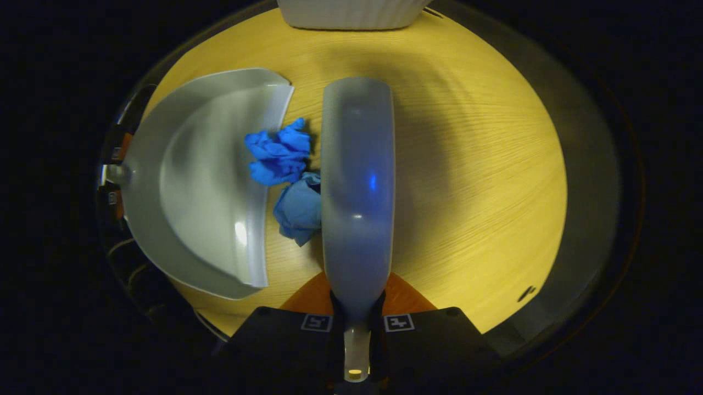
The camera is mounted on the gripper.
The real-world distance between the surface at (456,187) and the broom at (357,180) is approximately 10.1 cm.
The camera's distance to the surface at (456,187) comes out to 12.8 cm.
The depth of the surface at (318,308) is 7.4 cm.
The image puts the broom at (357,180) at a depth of 7.2 cm.
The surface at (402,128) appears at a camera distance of 11.8 cm.
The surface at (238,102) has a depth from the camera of 10.8 cm.
